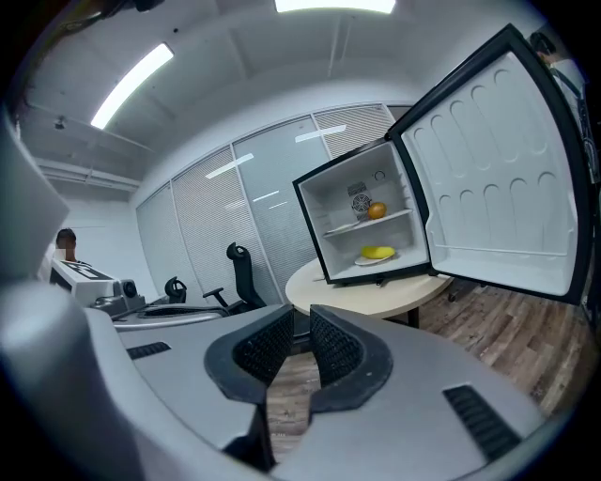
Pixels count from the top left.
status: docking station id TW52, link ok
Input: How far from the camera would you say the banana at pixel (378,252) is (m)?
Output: It's about 0.521 meters away.
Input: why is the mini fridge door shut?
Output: it isn't shut, the fridge door is wide open.
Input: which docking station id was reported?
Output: the docking station id is TW52.
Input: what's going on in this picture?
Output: a gripper is in front of an open mini fridge with some fruit inside, sitting on a round table in an office with black chairs and glass partitions.
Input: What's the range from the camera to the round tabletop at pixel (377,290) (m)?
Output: I'd estimate 0.433 meters.
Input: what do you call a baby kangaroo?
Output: a joey
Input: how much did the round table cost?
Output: i can't tell the table's price from a photo.
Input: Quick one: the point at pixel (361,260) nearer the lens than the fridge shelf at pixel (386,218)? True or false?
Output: false
